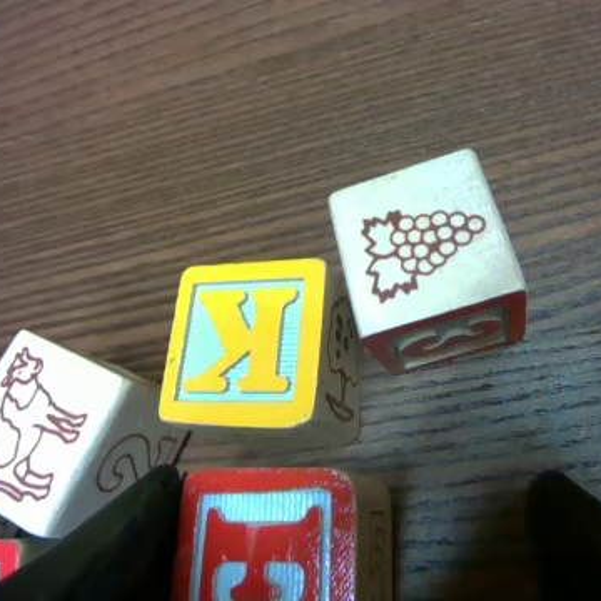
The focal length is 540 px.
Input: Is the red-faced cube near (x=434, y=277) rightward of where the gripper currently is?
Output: Yep.
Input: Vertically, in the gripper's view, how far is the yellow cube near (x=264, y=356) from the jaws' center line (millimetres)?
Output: up by 22
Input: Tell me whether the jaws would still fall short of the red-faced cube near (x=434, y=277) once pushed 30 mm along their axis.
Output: Nope.
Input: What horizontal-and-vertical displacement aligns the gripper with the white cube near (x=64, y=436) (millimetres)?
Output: left by 56 and up by 7
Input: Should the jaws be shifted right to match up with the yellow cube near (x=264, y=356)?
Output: Nope.
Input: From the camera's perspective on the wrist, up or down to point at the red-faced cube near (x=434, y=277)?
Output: up
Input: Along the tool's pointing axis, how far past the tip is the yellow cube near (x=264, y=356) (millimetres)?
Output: 10
